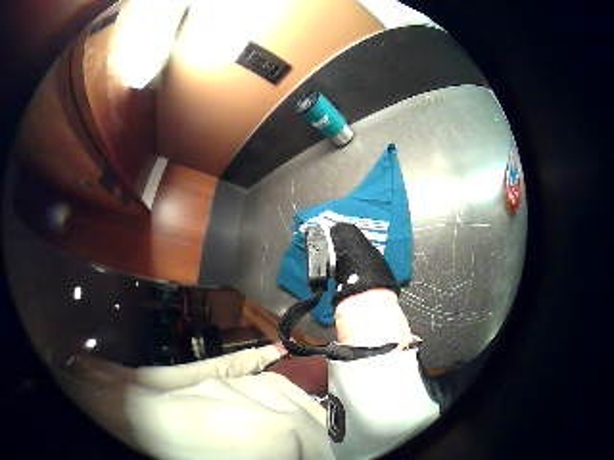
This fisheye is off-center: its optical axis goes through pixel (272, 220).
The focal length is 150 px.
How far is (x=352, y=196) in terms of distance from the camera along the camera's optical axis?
1.044 feet

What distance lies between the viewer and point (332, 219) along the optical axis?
34.4 centimetres

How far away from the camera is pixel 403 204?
218 mm

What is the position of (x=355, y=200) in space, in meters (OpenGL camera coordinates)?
(0.188, 0.045, -0.308)

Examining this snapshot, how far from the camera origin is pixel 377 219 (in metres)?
0.261

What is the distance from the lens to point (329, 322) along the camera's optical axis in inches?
10.14

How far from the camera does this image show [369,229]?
267 millimetres

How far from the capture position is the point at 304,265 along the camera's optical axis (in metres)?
0.369

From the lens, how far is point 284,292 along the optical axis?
0.424 m

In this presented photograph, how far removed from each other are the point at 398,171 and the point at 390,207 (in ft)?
0.261

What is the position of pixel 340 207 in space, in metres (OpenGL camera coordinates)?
(0.162, 0.029, -0.336)

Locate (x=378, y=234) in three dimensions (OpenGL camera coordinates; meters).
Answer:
(0.205, -0.029, -0.248)

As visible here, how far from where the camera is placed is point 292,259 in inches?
16.07
